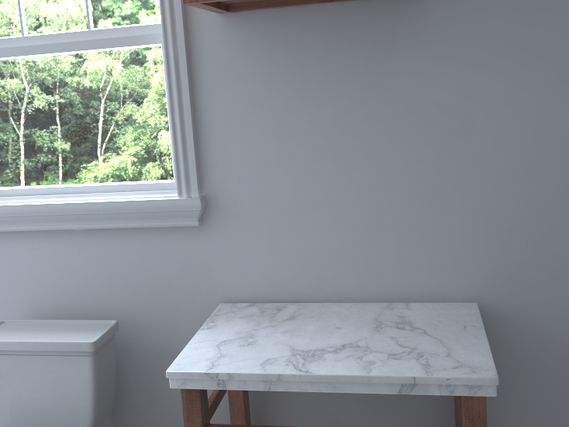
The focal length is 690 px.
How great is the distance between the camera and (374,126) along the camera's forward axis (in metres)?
2.12

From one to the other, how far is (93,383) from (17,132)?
1278 cm

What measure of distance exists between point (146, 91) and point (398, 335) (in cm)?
1297

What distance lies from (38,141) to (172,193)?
1254cm

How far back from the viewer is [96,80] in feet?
46.1

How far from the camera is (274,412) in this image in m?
2.38

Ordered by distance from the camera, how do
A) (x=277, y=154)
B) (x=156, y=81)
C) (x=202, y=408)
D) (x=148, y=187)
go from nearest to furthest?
(x=202, y=408)
(x=277, y=154)
(x=148, y=187)
(x=156, y=81)

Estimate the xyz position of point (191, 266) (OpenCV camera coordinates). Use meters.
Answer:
(-0.31, 0.18, 2.33)

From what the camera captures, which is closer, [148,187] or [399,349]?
[399,349]

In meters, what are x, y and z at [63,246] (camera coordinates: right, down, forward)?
(-0.78, 0.12, 2.40)

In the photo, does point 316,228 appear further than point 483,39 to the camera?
Yes

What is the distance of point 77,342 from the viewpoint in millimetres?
2148

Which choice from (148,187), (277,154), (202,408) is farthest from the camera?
(148,187)

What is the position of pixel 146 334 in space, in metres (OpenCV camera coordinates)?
(-0.48, 0.42, 2.41)

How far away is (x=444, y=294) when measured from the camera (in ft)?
7.19

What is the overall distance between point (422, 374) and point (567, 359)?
719 mm

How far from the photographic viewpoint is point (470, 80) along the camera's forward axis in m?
2.04

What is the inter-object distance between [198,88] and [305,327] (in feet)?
2.71

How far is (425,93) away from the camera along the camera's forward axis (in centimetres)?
207

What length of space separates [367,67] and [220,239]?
0.74m

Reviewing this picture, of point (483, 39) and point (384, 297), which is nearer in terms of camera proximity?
point (483, 39)

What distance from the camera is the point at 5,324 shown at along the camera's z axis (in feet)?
7.80

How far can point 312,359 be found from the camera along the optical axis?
71.7 inches
